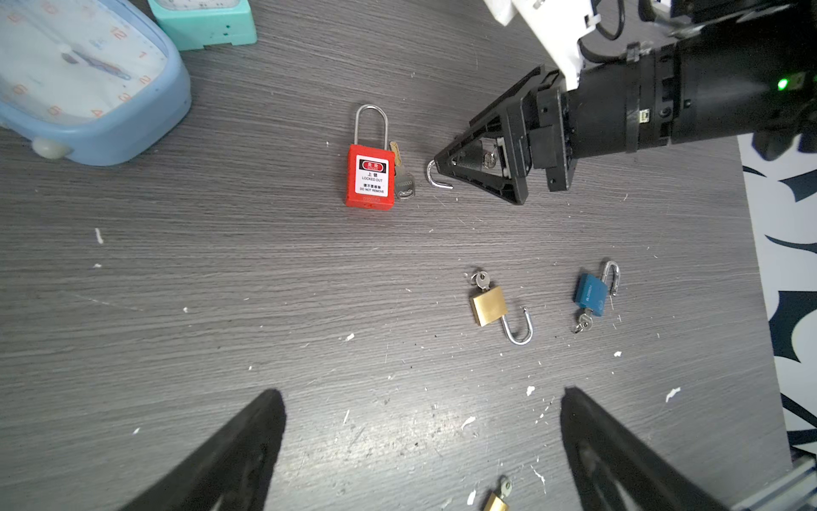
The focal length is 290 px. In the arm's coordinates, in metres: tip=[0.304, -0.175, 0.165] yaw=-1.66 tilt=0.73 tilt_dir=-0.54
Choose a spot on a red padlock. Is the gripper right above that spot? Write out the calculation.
Red padlock: pixel (370, 185)
Where the gripper would land: (348, 344)
Offset right in the picture ≈ 0.009 m
Offset up in the picture ≈ 0.120 m
Picture right, in the arm's axes = (cos(yaw), sin(yaw)) = (cos(-1.66), sin(-1.66)) = (-0.089, -0.996)
Picture up, in the arm's axes = (-sin(yaw), cos(yaw)) = (0.996, -0.089)
Move = offset right · picture right + offset up · picture up = 0.009 · (-0.089, -0.996) + 0.120 · (0.996, -0.089) = (0.119, -0.020) m
New position = tip + move = (0.304, -0.175) + (0.119, -0.020) = (0.423, -0.195) m
Distance to move = √(0.119² + (-0.020)²) = 0.121 m
Lined up (within 0.02 m)? 0.121 ≥ 0.02, so no
